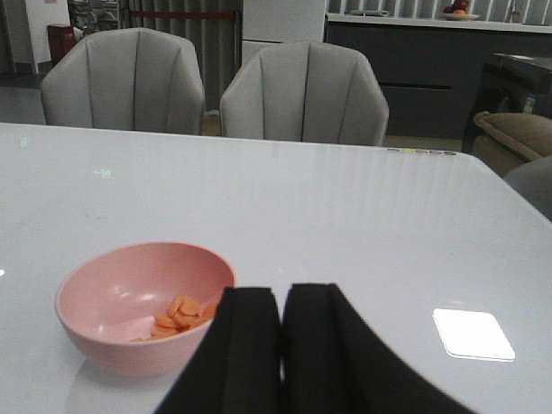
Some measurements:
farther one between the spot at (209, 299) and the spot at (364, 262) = The spot at (364, 262)
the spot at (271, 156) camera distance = 826 mm
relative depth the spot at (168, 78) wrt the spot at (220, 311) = 1236 mm
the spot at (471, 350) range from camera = 387 mm
